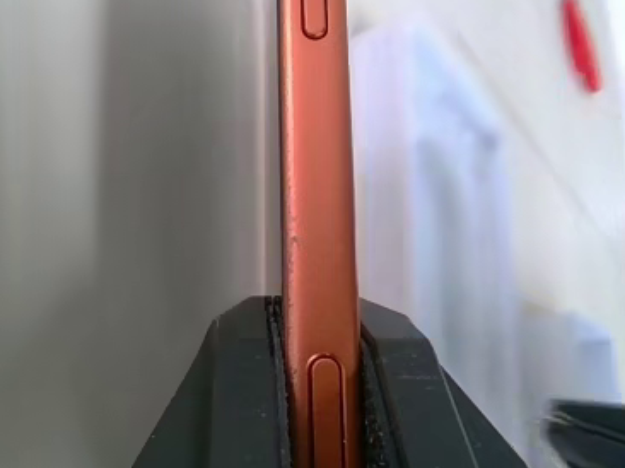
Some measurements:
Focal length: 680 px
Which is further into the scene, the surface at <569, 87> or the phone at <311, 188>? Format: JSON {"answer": "surface at <569, 87>"}
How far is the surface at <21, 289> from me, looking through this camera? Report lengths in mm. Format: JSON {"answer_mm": 90}
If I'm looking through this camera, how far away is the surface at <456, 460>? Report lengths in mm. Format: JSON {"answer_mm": 62}
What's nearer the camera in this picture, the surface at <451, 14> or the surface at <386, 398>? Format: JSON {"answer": "surface at <386, 398>"}
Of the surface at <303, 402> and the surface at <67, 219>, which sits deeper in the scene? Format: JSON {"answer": "surface at <67, 219>"}
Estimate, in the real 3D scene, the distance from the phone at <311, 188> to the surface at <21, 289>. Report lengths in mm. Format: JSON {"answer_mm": 44}
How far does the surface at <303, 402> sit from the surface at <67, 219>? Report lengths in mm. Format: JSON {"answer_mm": 50}
